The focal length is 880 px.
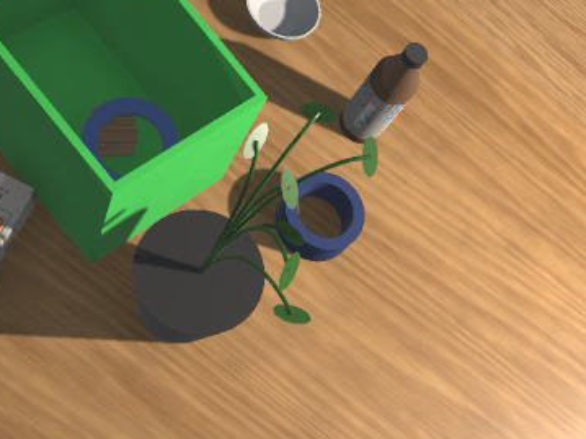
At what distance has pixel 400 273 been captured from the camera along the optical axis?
3.849 feet

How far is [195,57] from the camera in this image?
3.292 ft

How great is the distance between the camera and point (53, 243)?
41.45 inches

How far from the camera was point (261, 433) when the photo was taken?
1.043 meters

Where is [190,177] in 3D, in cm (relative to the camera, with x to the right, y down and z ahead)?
(-11.6, -4.8, 102.0)

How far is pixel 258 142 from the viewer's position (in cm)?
74.1

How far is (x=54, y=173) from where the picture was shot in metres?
0.964

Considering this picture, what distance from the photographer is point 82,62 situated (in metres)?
1.143

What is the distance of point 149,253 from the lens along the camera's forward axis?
947mm

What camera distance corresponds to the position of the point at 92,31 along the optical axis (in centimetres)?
116.3

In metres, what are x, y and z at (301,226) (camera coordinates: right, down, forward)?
(0.011, 0.008, 1.101)

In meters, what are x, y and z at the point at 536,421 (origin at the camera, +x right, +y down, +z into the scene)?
(0.328, 0.274, 1.153)
